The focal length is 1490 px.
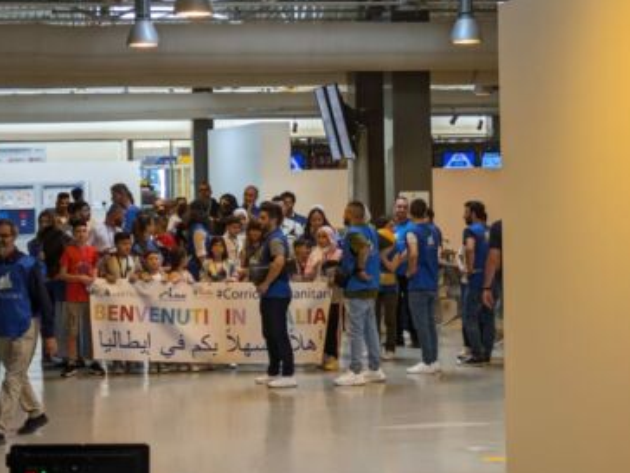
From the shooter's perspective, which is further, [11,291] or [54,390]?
[54,390]

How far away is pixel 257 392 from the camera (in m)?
13.2

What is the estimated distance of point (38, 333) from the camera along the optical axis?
1063 centimetres

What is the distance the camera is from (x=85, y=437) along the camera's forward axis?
420 inches

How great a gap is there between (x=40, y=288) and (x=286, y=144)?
52.8 ft

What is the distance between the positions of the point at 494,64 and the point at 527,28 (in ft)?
38.4

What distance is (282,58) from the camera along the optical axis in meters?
18.9

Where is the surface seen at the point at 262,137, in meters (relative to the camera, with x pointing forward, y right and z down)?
(26.07, -0.93, -1.73)

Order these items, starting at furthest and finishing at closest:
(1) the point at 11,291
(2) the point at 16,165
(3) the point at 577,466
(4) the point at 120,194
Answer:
(2) the point at 16,165 → (4) the point at 120,194 → (1) the point at 11,291 → (3) the point at 577,466

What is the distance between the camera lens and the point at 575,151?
7483 mm

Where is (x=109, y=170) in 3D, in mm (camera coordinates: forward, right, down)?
(30445, -4210, -1350)

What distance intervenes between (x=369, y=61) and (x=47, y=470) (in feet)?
51.2

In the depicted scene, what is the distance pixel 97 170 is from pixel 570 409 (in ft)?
77.6

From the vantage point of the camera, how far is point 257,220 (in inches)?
557

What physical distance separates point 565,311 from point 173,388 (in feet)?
21.4

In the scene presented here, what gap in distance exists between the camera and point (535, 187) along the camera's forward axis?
26.1ft

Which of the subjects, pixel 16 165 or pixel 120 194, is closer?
pixel 120 194

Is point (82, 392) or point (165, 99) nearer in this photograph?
point (82, 392)

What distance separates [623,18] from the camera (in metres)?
6.94

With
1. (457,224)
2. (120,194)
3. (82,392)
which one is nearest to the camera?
(82,392)

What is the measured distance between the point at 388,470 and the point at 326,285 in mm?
5579

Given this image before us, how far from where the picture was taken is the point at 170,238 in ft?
52.0

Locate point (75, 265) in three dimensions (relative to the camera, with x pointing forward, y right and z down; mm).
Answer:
(14427, -2333, 287)
